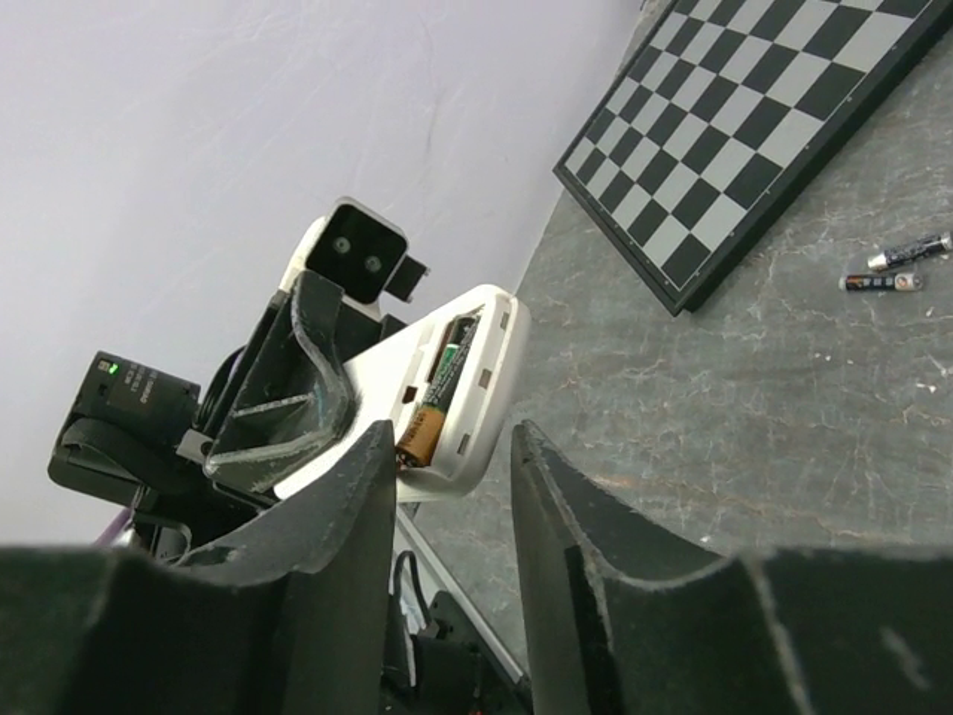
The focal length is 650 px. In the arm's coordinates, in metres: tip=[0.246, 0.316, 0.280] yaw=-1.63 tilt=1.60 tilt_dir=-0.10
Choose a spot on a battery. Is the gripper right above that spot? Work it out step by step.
Battery: pixel (935, 245)
Where the gripper would land: (454, 431)
Offset right in the image ≈ 0.073 m
Offset up in the image ≈ 0.187 m
Image right, in the arm's axes = (cos(yaw), sin(yaw)) = (cos(-1.63), sin(-1.63)) = (-0.059, -0.998)
Image up, in the arm's axes = (-sin(yaw), cos(yaw)) = (0.998, -0.059)
Move = offset right × image right + offset up × image up = 0.073 × (-0.059, -0.998) + 0.187 × (0.998, -0.059) = (0.182, -0.084) m
Target = tip + move = (0.246, 0.316) + (0.182, -0.084) = (0.428, 0.232) m
Distance to move = √(0.182² + (-0.084)²) = 0.200 m
Lined up (within 0.02 m)? 0.200 ≥ 0.02, so no
